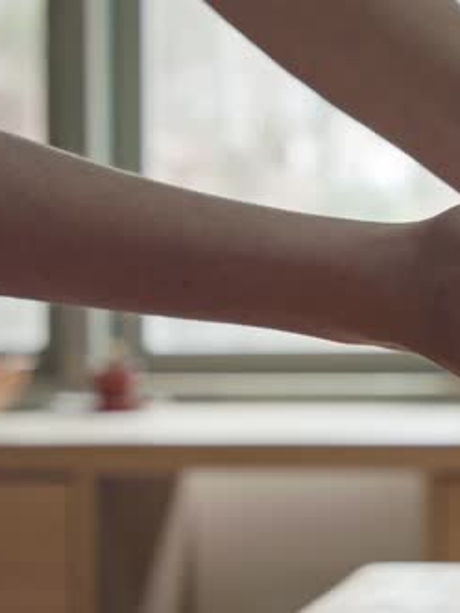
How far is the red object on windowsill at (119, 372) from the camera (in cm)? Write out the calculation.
Endpoints: (117, 341), (126, 411)
Actual size ~ 7.4 cm
Size in the image = sqrt((126 - 117)**2 + (411 - 341)**2) = 71 px
Focal length ~ 2300 px
Depth = focal length * actual size / size in the image = 2300 * 7.4 / 71 = 239.7 cm
